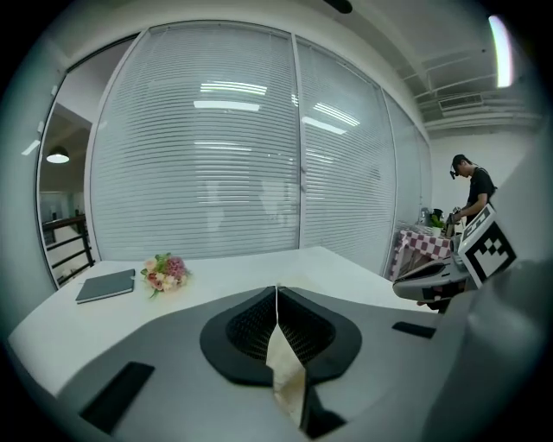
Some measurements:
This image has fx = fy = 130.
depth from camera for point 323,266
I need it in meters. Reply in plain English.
From the viewpoint of this photo, point 323,266 is 0.491 meters away.
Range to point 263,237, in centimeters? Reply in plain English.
The range from the camera to point 263,237 is 62.3 centimeters.
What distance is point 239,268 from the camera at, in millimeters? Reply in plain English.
Point 239,268 lies at roughly 466 millimeters from the camera.
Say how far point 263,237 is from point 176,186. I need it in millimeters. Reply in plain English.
Point 263,237 and point 176,186 sit about 453 millimeters from each other.
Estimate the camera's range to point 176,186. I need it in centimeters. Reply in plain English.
The z-distance from the camera to point 176,186 is 45.9 centimeters.
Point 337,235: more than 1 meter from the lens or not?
no
